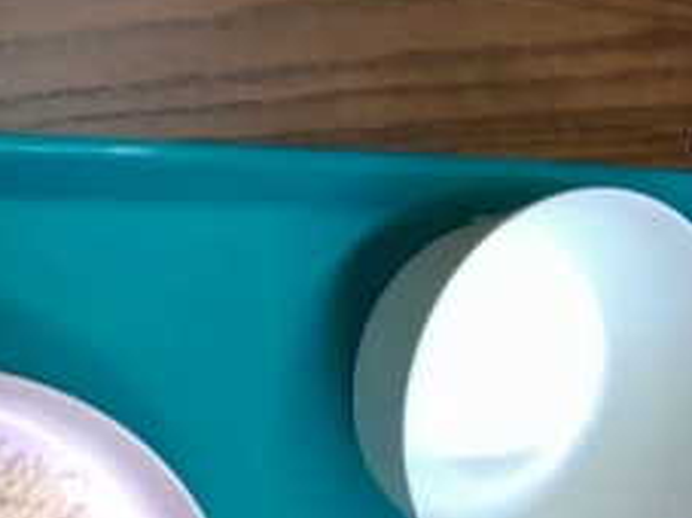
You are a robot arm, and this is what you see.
Along the viewing direction, how far away is the spot at [461, 205]? I need it in cm. Answer: Estimated at 31.9 centimeters.
Which is further into the scene, the spot at [535, 400] or the spot at [160, 391]? Answer: The more distant is the spot at [535, 400].
From the camera, how far is the spot at [187, 28]? I need it in cm. Answer: 27.6 centimeters, roughly.
how far the spot at [260, 348] from the spot at [160, 391]
I need it in cm. Answer: They're about 3.3 centimeters apart.
